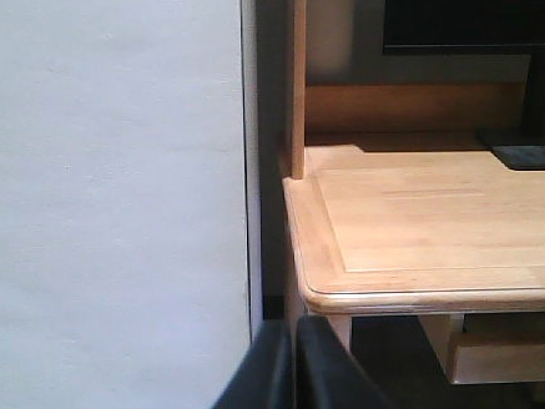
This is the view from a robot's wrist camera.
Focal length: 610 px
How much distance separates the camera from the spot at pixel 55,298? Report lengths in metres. 0.873 metres
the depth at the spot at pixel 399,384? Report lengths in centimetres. 155.5 centimetres
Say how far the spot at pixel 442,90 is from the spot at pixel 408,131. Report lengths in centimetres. 8.6 centimetres
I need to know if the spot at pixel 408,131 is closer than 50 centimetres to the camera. no
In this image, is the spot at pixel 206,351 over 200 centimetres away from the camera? no
